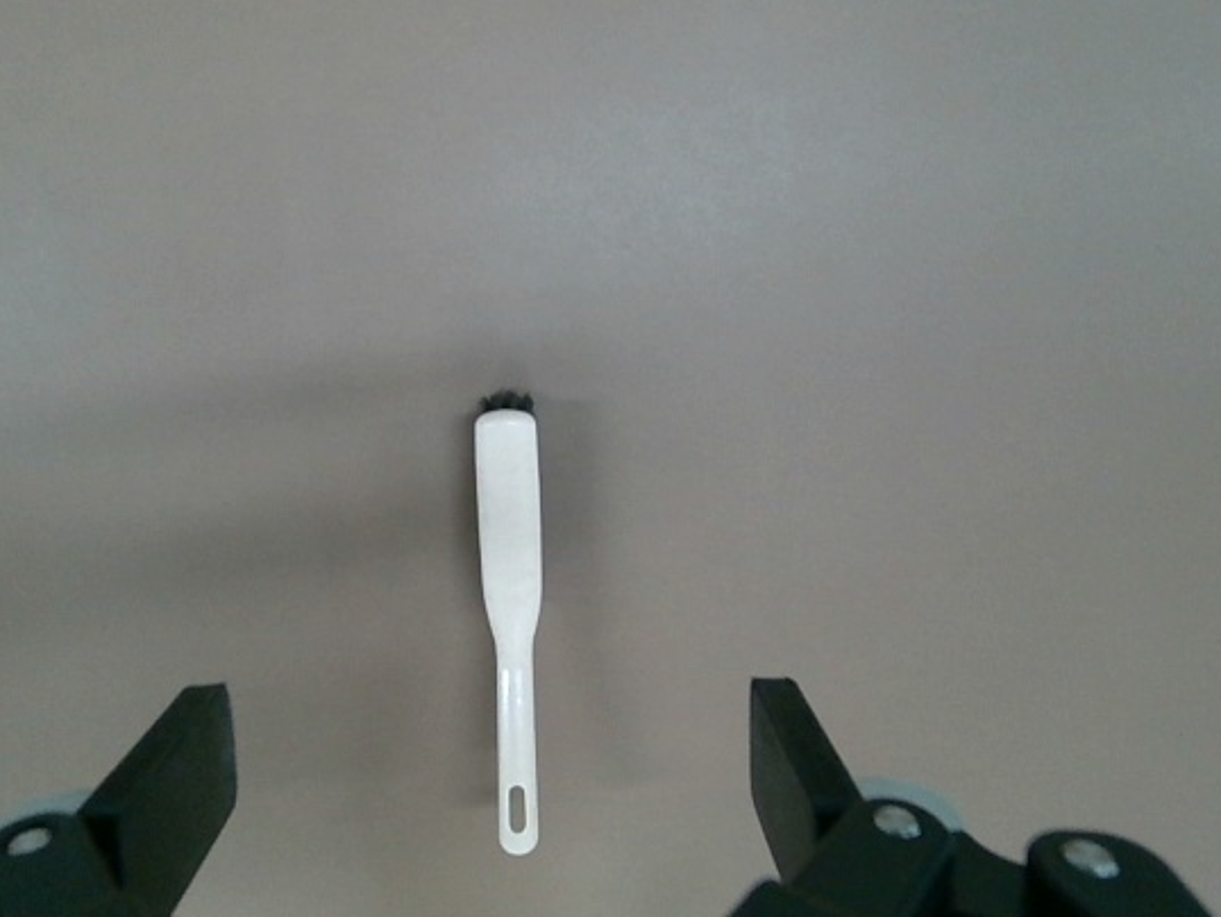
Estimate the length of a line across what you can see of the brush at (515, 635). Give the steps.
Actual span ~ 29.1 cm
Edge pixels: (503, 391), (526, 851)
Apparent span = sqrt((526 - 503)**2 + (851 - 391)**2) = 461 px
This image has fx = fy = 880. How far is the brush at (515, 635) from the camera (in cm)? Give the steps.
Distance = focal length * actual span / apparent span = 880 * 29.1 / 461 = 55.5 cm
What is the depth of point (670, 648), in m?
0.618
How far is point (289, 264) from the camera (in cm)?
58.0
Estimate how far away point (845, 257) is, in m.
0.582
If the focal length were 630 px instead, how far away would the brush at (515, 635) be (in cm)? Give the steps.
Distance = focal length * actual span / apparent span = 630 * 29.1 / 461 = 39.8 cm
